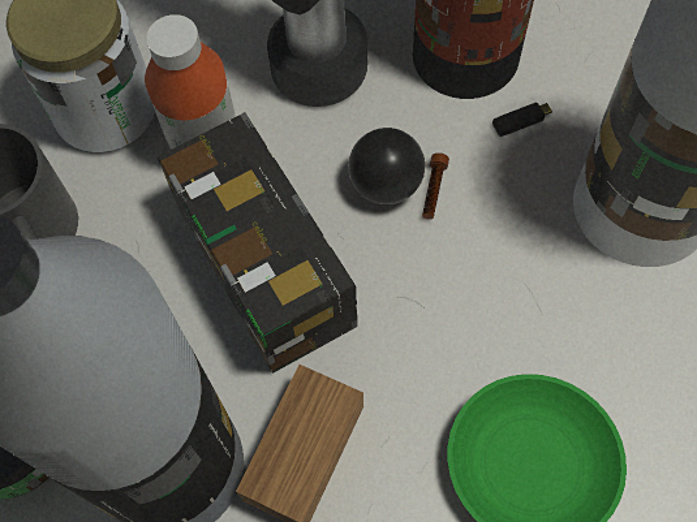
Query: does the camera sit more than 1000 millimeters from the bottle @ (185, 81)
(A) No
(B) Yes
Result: (A) No
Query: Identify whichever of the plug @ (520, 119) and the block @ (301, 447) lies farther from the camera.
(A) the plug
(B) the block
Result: (A) the plug
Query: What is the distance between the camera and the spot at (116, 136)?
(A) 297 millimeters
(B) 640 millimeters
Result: (B) 640 millimeters
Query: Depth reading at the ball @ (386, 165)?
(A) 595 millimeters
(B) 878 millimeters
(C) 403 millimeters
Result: (A) 595 millimeters
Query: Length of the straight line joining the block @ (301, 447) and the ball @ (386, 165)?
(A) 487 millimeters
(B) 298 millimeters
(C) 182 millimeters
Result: (C) 182 millimeters
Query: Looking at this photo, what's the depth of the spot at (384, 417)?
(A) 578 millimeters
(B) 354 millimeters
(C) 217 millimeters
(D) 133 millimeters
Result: (A) 578 millimeters
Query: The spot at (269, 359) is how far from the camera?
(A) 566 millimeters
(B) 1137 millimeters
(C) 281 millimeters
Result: (A) 566 millimeters
